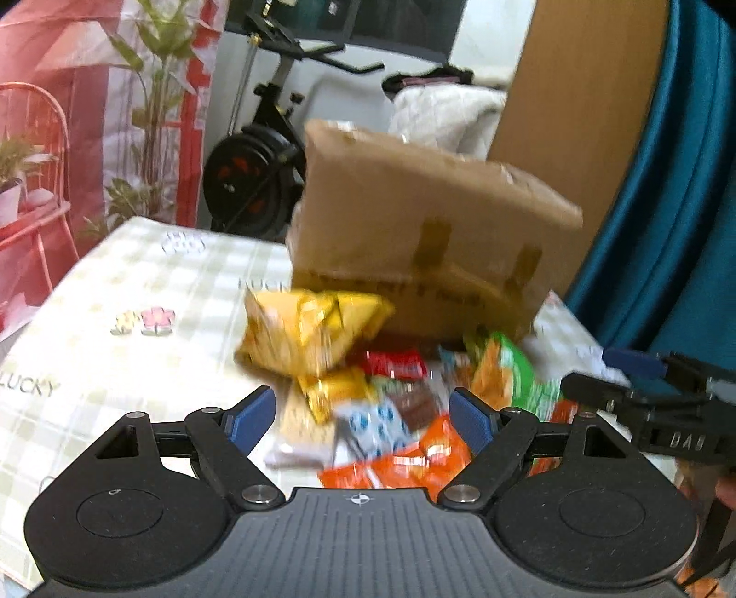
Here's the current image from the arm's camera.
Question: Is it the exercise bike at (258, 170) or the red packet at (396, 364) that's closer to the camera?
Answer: The red packet.

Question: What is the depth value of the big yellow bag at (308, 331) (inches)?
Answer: 10.4 in.

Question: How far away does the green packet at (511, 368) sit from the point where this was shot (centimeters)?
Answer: 28.3 cm.

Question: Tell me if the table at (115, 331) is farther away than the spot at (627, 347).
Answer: No.

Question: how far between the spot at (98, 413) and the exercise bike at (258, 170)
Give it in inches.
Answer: 45.4 in.

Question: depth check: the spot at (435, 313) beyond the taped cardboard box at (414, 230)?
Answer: Yes.

